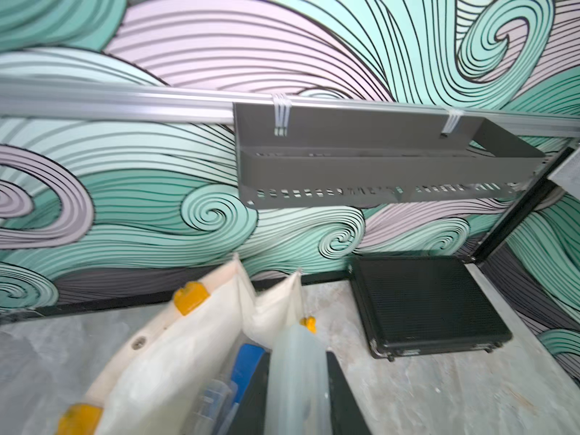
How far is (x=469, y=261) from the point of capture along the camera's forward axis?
0.737 m

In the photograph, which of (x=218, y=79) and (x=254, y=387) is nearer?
(x=254, y=387)

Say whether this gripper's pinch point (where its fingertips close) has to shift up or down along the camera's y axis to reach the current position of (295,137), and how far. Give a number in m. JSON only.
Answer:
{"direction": "up", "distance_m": 0.158}

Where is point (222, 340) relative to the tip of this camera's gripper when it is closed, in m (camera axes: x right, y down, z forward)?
(-0.121, 0.149, 0.330)

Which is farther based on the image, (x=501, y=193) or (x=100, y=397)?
(x=501, y=193)

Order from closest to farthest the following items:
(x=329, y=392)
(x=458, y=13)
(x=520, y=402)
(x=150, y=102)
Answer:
(x=329, y=392) < (x=150, y=102) < (x=458, y=13) < (x=520, y=402)

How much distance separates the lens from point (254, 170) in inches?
9.28

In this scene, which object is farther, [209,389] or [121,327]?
[121,327]

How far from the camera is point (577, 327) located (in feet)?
1.735

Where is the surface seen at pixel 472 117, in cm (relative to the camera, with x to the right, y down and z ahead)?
(29.1, -14.8, 38.2)

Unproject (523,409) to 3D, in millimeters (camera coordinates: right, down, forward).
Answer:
(451, 346, 448)

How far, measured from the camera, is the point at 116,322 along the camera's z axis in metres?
0.486

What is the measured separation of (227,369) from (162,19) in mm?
482

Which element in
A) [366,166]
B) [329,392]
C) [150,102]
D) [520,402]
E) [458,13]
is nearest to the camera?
[329,392]

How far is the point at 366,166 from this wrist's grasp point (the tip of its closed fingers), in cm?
20.3

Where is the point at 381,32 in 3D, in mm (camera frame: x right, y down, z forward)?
(120, -225, 319)

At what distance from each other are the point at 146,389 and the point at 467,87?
624 millimetres

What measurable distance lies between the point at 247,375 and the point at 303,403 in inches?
16.43

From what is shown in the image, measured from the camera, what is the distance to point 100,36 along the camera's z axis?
269mm

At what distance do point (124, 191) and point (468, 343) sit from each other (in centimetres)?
68.0

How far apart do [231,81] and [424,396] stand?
1.958 feet

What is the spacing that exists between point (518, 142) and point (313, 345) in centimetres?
42.0

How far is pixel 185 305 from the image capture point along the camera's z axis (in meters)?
0.306

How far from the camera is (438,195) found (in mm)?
311

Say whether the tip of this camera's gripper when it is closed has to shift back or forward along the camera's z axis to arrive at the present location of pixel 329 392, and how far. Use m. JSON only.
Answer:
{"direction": "back", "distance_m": 0.022}

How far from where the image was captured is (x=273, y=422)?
0.068m

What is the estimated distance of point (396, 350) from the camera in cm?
45.3
